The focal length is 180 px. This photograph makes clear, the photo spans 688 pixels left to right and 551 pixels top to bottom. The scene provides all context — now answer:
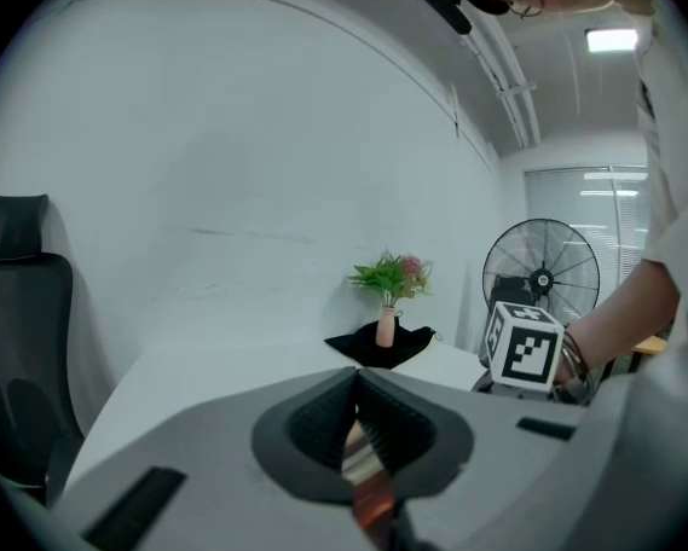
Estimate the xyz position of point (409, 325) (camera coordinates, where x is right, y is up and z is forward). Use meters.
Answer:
(0.315, -0.246, 0.832)

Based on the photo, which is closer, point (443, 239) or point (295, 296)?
point (295, 296)

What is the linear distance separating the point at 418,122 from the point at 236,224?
3.397 ft

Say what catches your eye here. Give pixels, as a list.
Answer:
- round fan (541,265)

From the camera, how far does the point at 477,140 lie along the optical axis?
1.28m

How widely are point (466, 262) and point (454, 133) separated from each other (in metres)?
0.98

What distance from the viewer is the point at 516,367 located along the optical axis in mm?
114

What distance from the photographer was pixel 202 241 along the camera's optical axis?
390 millimetres

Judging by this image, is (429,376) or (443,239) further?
(443,239)

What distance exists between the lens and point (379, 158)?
2.132ft

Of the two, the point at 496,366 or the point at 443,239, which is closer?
the point at 496,366

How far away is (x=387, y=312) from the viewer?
0.57 meters

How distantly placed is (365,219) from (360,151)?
262 mm

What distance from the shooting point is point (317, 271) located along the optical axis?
1.831 ft

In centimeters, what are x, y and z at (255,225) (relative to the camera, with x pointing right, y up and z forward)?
(-23.4, 13.2, 45.5)

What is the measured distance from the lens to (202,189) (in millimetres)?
375

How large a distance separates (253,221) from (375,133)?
1.960ft

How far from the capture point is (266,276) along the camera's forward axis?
1.581 feet
